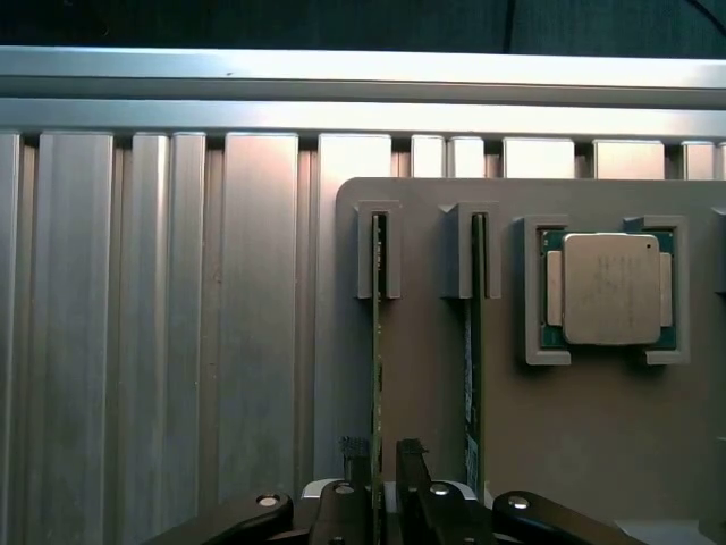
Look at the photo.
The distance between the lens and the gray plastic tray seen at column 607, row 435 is 181 millimetres.
